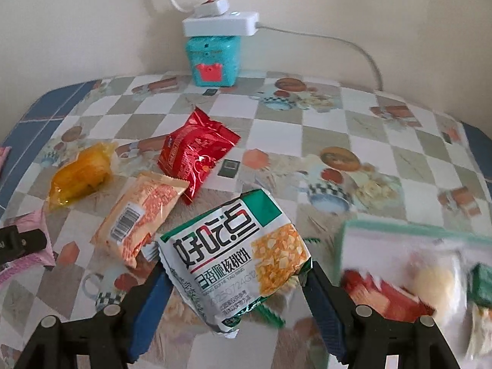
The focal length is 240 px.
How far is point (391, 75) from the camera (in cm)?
31.5
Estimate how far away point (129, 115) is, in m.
0.335
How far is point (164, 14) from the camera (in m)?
0.309
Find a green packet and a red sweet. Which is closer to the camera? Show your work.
Green packet: at (225, 260), depth ≈ 10.1 cm
Red sweet: at (193, 148), depth ≈ 22.4 cm
Depths: 10.1 < 22.4
Closer: green packet
